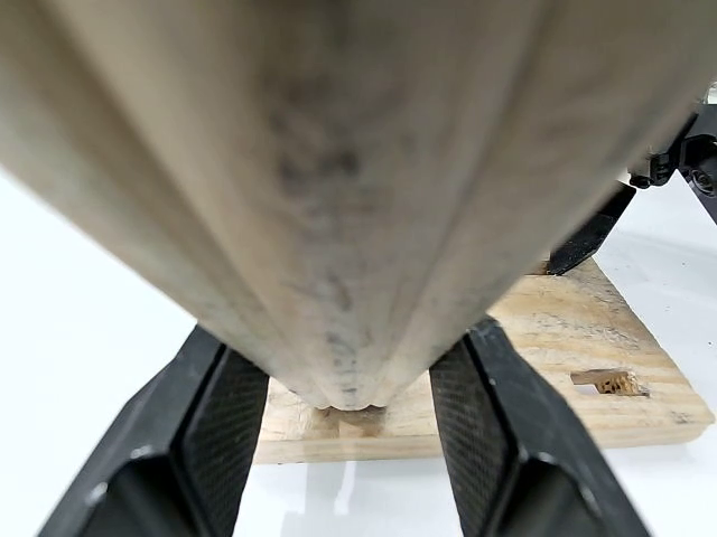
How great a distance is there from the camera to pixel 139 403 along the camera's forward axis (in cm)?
6.5

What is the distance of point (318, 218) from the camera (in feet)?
0.18

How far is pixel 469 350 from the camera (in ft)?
0.24

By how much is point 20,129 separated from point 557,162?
8.4 centimetres

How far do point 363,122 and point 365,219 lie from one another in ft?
0.05

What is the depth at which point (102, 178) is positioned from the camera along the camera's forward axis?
2.11 inches

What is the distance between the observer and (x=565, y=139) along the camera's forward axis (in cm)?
5.2

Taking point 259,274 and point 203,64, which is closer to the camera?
point 203,64

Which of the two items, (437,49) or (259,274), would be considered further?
(259,274)

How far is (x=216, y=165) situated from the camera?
52mm

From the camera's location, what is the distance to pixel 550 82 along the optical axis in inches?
1.89

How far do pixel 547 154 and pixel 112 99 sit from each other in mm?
65

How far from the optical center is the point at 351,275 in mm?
63

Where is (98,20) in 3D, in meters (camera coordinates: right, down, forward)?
(-0.035, -0.036, 0.045)

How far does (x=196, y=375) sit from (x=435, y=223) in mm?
54

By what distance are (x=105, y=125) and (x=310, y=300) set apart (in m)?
0.04

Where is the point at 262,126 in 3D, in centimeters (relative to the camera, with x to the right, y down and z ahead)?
(-1.4, -2.3, 4.9)

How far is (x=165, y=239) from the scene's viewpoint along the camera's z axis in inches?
2.31

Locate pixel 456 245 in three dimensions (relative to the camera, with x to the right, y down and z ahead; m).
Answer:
(0.018, -0.007, 0.061)

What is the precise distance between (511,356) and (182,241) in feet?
0.22
